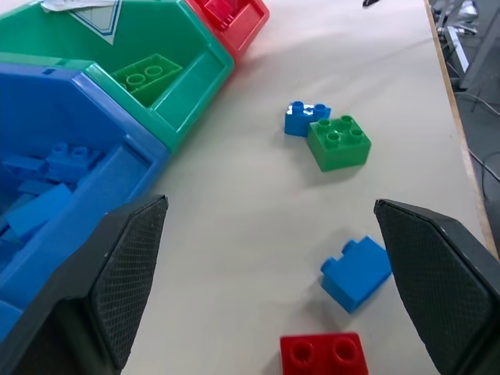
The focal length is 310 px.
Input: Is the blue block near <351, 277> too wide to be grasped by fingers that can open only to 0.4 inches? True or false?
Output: true
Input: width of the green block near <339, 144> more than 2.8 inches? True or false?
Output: false
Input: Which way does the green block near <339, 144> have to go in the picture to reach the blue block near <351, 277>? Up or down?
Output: down
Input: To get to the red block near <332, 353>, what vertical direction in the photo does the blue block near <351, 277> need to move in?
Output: down
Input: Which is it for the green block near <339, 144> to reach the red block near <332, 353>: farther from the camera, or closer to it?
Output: closer
